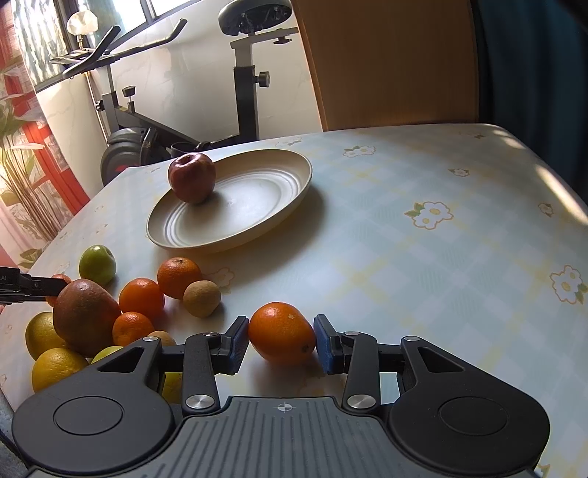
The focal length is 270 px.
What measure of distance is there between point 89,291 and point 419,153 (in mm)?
385

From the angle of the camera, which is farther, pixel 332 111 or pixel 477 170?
pixel 332 111

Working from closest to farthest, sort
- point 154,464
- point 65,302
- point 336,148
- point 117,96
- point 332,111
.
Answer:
1. point 154,464
2. point 65,302
3. point 336,148
4. point 332,111
5. point 117,96

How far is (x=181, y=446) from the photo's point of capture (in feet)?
0.134

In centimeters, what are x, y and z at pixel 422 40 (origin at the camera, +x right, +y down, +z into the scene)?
(23.4, -36.1, 30.4)

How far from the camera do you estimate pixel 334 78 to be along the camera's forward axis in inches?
15.73

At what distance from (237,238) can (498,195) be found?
0.265m

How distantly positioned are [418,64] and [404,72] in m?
0.031

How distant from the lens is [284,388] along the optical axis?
0.148 m

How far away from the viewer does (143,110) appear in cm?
108.5

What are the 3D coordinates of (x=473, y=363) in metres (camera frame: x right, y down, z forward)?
(0.112, 0.062, 0.123)

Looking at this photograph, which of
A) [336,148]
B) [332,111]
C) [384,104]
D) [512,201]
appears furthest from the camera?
[332,111]

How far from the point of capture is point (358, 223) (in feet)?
0.778

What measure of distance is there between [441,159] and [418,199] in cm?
10.4

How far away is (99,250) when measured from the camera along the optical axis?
0.252m

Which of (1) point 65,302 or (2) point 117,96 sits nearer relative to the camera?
(1) point 65,302

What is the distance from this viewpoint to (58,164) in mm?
676

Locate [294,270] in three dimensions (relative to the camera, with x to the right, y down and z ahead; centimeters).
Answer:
(0.9, 1.0, 21.5)

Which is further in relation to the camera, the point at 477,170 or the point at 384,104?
the point at 384,104

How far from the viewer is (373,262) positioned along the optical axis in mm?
200

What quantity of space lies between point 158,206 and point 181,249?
119 millimetres

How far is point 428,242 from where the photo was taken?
198mm

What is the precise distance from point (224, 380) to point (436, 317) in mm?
141
